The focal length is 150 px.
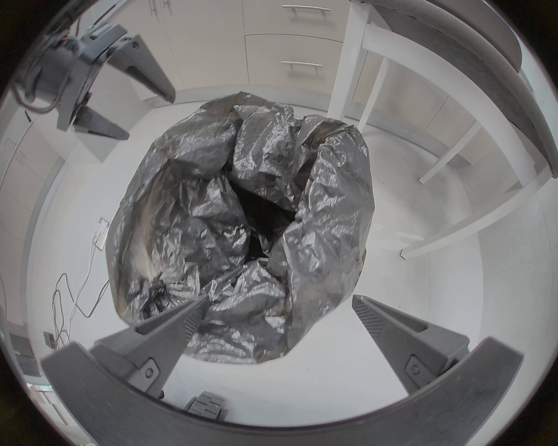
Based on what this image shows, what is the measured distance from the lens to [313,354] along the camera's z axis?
0.263 m

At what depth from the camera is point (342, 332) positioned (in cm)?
28.2

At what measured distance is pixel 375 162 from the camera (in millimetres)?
474

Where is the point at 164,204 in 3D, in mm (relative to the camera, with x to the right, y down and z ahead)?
(-113, -19, 127)

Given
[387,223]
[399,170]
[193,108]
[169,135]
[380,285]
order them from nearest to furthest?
[169,135], [380,285], [387,223], [399,170], [193,108]

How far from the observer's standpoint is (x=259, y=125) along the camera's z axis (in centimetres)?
13.4

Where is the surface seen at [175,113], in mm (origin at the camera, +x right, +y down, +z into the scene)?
(-576, -617, 625)

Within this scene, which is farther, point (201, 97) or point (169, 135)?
point (201, 97)

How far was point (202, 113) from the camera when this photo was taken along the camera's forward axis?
0.127m

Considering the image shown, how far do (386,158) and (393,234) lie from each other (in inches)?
12.80

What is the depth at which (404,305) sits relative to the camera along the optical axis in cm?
29.8

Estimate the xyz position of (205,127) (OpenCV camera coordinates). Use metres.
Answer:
(-0.072, -0.095, 0.125)

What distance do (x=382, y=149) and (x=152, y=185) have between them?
2.369 feet

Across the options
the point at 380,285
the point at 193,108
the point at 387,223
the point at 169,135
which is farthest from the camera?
the point at 193,108

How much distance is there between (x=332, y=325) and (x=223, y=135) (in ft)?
1.295

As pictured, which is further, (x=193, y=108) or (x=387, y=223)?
(x=193, y=108)

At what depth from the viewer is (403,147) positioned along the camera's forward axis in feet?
1.721

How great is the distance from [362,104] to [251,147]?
67.3 cm

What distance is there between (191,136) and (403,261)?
529 millimetres

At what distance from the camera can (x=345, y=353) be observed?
261 mm

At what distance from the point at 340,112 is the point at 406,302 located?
479mm

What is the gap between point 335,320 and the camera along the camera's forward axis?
29.3cm

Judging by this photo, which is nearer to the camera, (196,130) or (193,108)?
(196,130)
